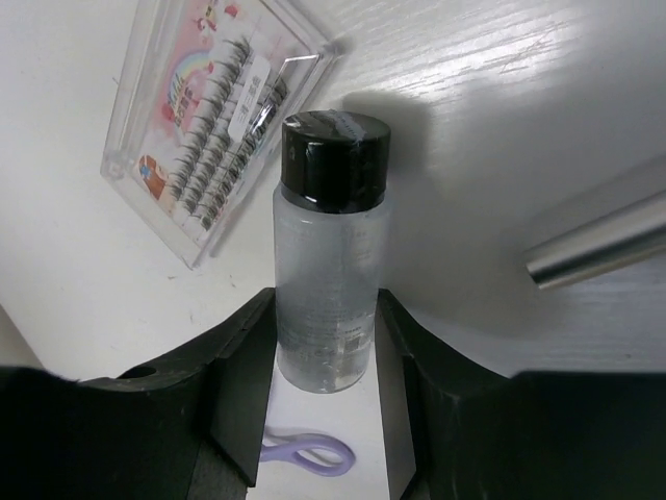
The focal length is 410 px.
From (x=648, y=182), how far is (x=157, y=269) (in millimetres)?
213

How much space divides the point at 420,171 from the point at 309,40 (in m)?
0.051

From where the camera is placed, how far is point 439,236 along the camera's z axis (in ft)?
0.423

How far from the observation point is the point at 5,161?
0.820 feet

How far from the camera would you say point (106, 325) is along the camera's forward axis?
0.283 metres

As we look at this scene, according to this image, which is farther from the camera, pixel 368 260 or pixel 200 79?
pixel 200 79

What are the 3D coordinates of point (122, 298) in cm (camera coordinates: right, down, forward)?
(-13.7, 3.2, 25.3)

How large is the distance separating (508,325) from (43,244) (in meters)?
0.296

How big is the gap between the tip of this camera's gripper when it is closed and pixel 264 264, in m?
0.039

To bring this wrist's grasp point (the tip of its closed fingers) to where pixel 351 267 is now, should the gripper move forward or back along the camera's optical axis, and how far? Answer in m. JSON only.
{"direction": "back", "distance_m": 0.034}

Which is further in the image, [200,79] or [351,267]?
[200,79]

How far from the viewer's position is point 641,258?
10.0 centimetres

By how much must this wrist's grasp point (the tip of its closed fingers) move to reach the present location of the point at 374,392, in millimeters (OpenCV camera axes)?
(20, 44, 27)

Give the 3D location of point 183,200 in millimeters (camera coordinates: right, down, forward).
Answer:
(-71, -21, 182)

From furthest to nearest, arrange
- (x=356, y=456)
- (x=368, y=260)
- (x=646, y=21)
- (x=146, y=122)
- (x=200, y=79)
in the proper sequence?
(x=356, y=456) > (x=146, y=122) > (x=200, y=79) > (x=368, y=260) > (x=646, y=21)

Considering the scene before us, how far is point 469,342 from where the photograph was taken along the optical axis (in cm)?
14.1

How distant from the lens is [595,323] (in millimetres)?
117

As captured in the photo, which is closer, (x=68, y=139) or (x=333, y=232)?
(x=333, y=232)

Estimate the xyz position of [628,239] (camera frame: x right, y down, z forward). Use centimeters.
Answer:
(7.0, -0.2, 9.9)

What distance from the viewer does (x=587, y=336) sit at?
4.70 inches

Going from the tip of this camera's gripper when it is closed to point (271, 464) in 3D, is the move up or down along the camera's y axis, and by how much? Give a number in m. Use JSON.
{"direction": "down", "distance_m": 0.116}

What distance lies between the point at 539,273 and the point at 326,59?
0.087 metres

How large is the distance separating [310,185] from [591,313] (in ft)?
0.286

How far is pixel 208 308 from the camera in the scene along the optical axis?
211 millimetres

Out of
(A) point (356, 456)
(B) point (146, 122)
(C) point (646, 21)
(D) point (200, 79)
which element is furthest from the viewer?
(A) point (356, 456)

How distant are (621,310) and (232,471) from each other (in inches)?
4.24

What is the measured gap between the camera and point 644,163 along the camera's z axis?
95mm
